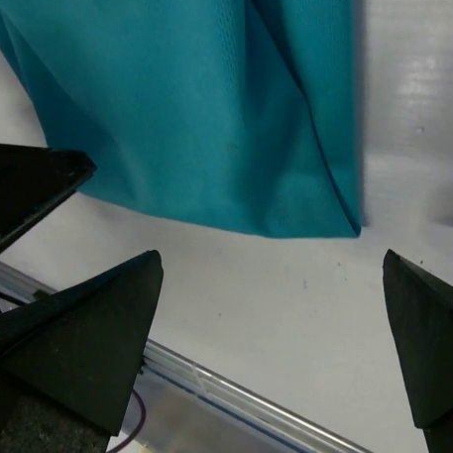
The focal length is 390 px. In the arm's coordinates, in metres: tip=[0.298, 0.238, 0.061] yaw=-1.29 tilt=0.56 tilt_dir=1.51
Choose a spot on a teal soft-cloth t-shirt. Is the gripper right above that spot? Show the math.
Teal soft-cloth t-shirt: pixel (204, 90)
Where the gripper would land: (317, 205)
Gap right in the picture ≈ -0.045 m
Gap up in the picture ≈ 0.049 m
Picture right, in the arm's axes = (cos(yaw), sin(yaw)) = (cos(-1.29), sin(-1.29)) = (0.277, -0.961)
Picture up, in the arm's axes = (-sin(yaw), cos(yaw)) = (0.961, 0.277)
Move = gap right × picture right + gap up × picture up = -0.045 × (0.277, -0.961) + 0.049 × (0.961, 0.277) = (0.035, 0.057) m
Goal = tip + move = (0.298, 0.238) + (0.035, 0.057) = (0.333, 0.295) m
Length of the move = √(0.035² + 0.057²) = 0.067 m
Lined up (within 0.02 m)? 0.067 ≥ 0.02, so no
